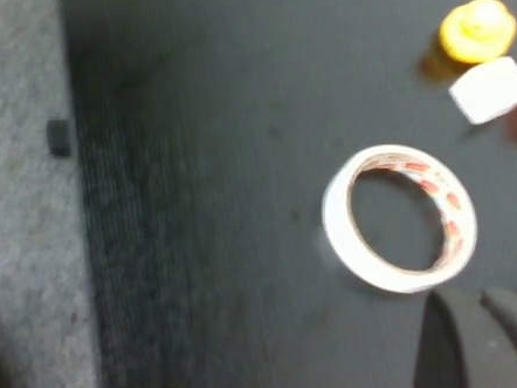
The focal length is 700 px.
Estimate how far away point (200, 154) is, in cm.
43.5
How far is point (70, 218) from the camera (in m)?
1.095
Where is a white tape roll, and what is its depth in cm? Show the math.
Pixel: (399, 219)
Opposite edges: (345, 165), (454, 274)
Span in pixels = √((454 - 345)² + (274 - 165)²) = 154 px
Physical span ≈ 9.1 cm
Distance = focal length × physical span / span in pixels = 700 × 9.1 / 154 = 41.4 cm
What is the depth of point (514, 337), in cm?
9.6
